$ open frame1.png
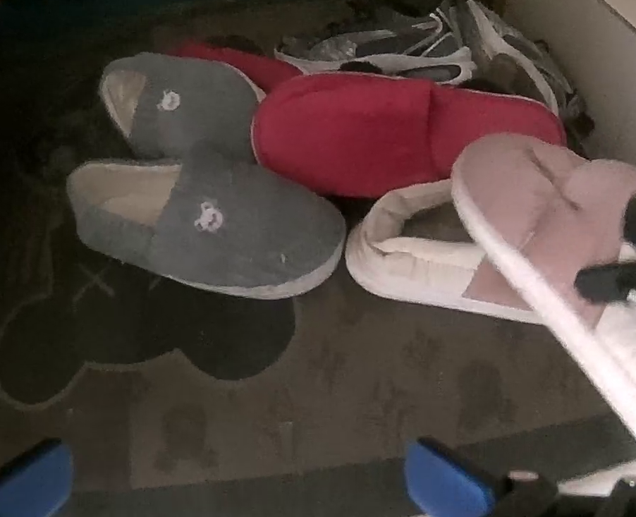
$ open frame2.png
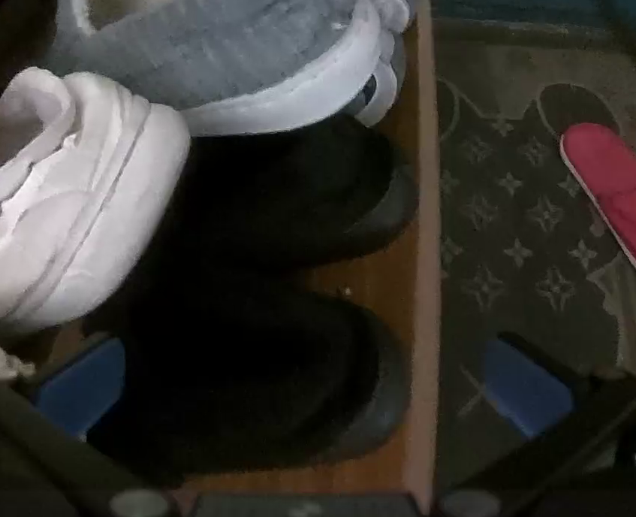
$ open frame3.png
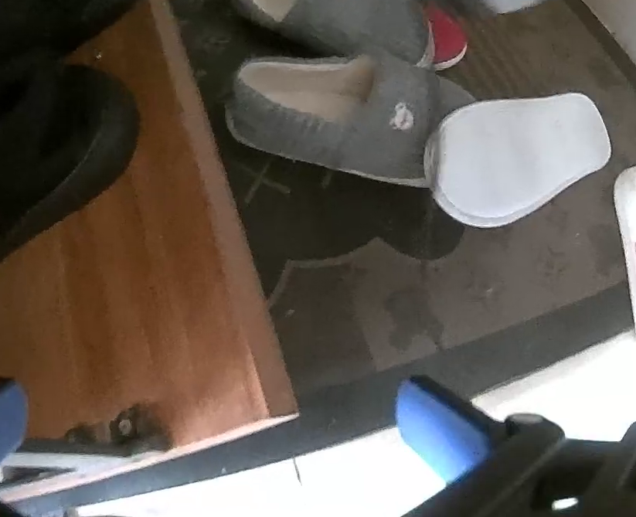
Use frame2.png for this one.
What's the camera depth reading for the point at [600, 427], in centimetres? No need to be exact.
8
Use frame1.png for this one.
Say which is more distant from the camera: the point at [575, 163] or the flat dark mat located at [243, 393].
flat dark mat located at [243, 393]
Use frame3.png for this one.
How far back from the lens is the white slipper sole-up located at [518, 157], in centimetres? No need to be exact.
51
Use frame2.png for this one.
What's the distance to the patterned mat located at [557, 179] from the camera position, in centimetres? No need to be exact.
60
